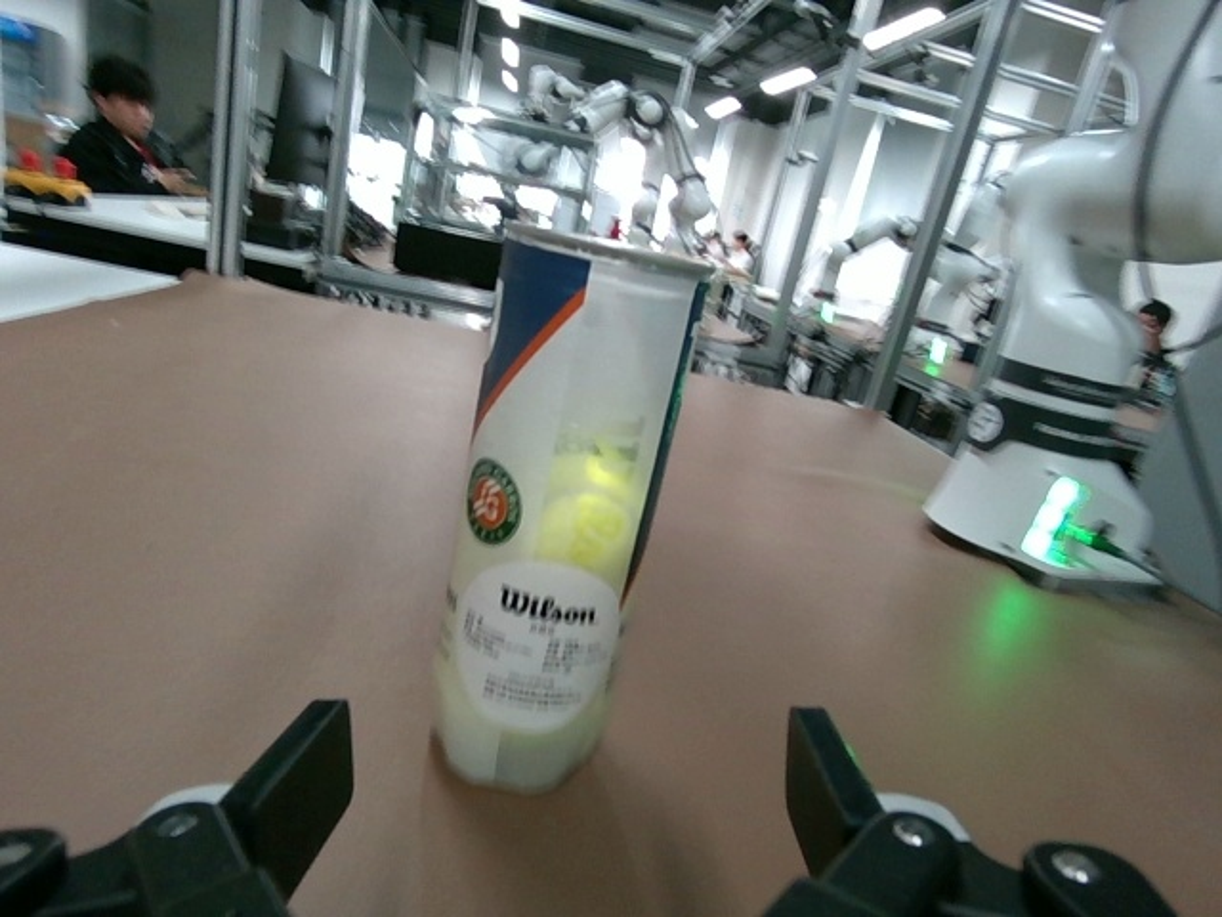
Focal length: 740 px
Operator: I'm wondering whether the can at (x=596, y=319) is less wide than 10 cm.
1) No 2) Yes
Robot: 2) Yes
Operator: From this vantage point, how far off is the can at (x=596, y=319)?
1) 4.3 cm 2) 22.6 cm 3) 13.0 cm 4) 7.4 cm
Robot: 2) 22.6 cm
